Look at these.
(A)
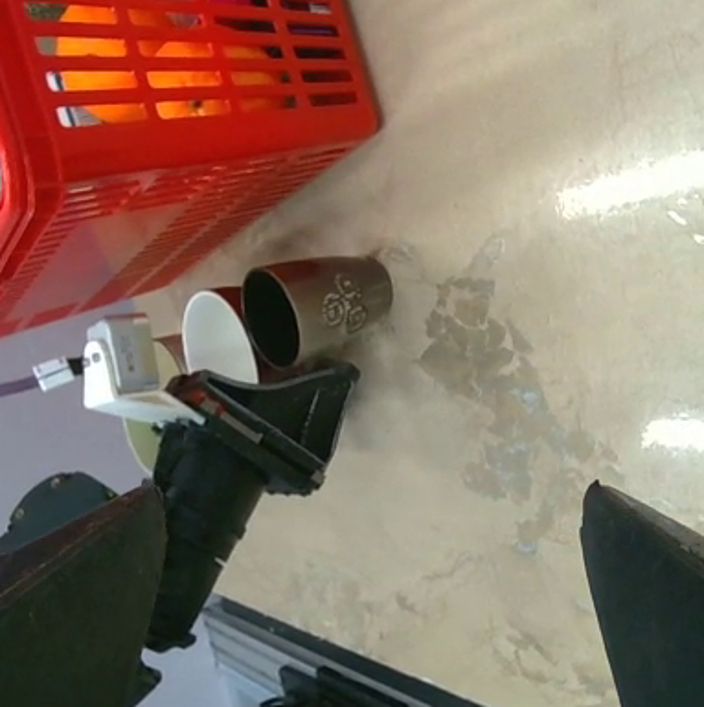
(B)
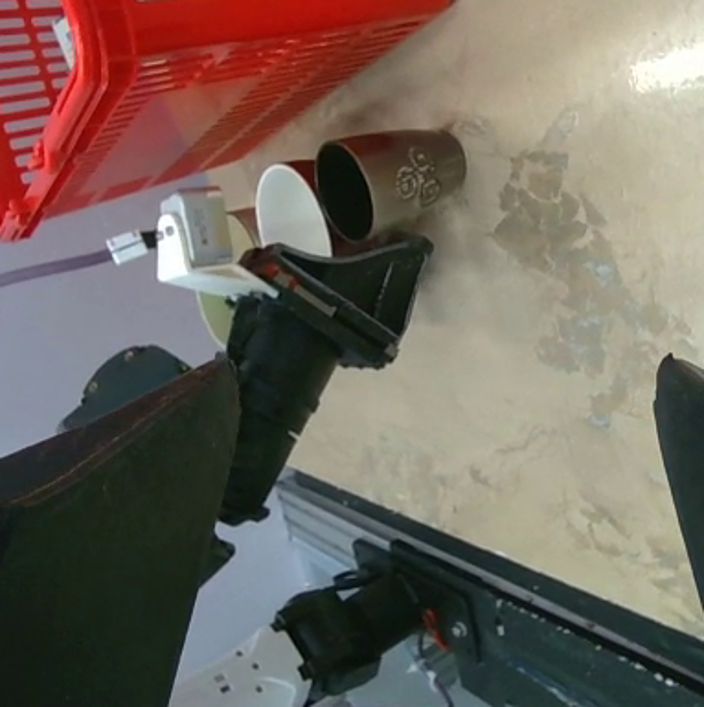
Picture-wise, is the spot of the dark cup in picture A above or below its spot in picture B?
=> below
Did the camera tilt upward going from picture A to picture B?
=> no
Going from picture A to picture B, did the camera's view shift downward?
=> yes
